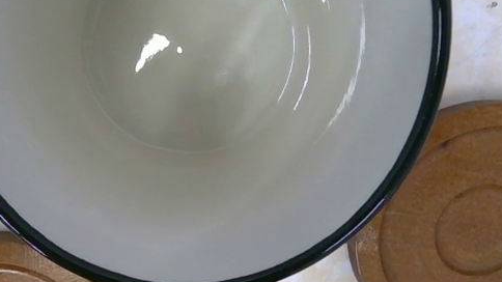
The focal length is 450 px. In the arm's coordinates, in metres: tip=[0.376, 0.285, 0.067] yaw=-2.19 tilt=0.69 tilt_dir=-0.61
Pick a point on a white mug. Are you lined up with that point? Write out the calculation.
White mug: pixel (184, 72)
Where the gripper would land if lowered straight down: (189, 239)
Gap right in the image: about -0.003 m
Gap up in the image: about 0.053 m
Image right, in the arm's axes = (cos(yaw), sin(yaw)) = (cos(-2.19), sin(-2.19)) = (-0.580, -0.814)
Image up, in the arm's axes = (-sin(yaw), cos(yaw)) = (0.814, -0.580)
Move = gap right * image right + gap up * image up = -0.003 * (-0.580, -0.814) + 0.053 * (0.814, -0.580) = (0.045, -0.028) m
Goal = tip + move = (0.376, 0.285) + (0.045, -0.028) = (0.421, 0.257) m
Distance to move = sqrt(0.045^2 + (-0.028)^2) = 0.053 m
Lined up (within 0.02 m)? 0.053 >= 0.02, so no
